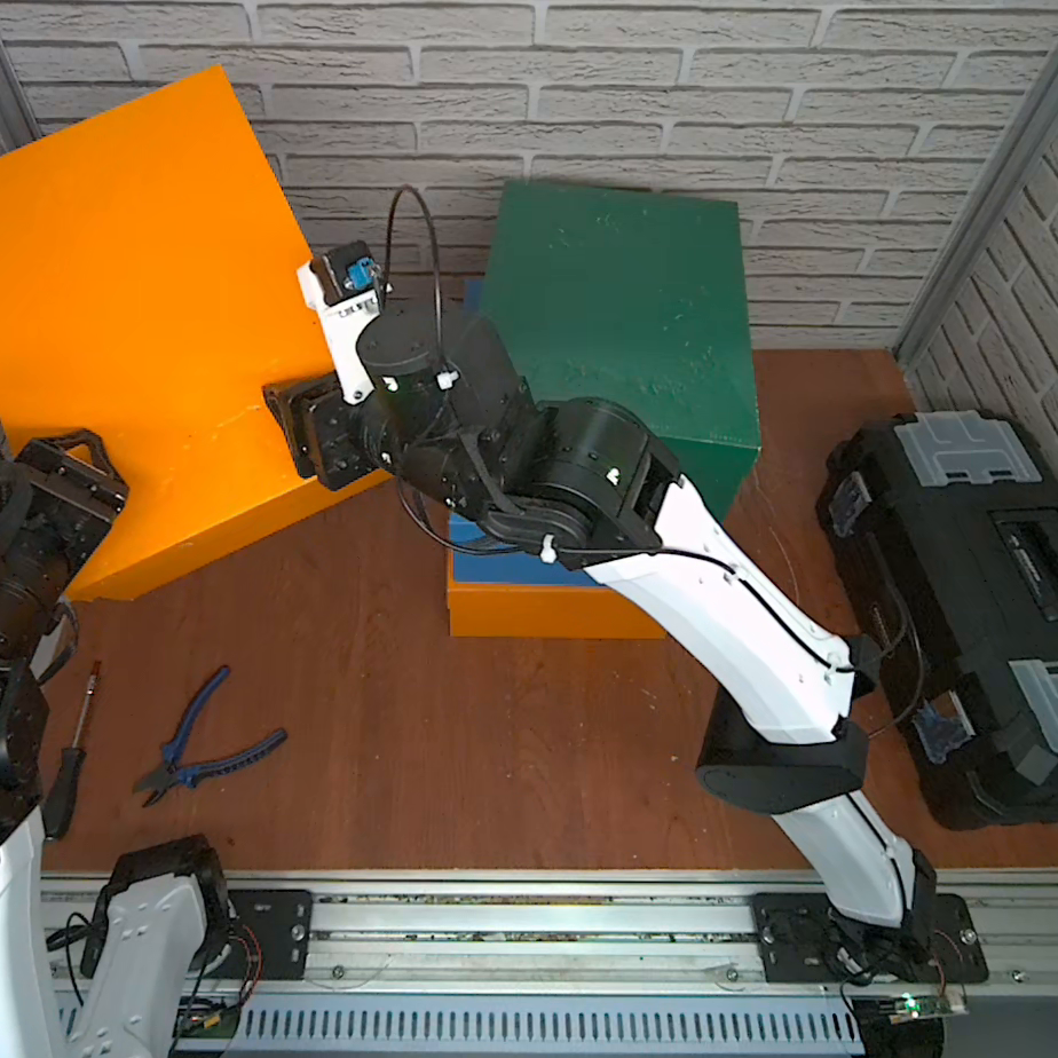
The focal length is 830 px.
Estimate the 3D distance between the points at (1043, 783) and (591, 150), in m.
0.80
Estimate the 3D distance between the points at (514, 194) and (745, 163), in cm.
35.1
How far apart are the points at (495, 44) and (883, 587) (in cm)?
72.0
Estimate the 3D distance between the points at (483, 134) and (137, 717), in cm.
77.2
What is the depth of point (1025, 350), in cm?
100.9
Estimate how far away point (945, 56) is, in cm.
93.3
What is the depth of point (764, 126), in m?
1.01
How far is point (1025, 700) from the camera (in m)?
0.72
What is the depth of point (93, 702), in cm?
88.9
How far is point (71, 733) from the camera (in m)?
0.87
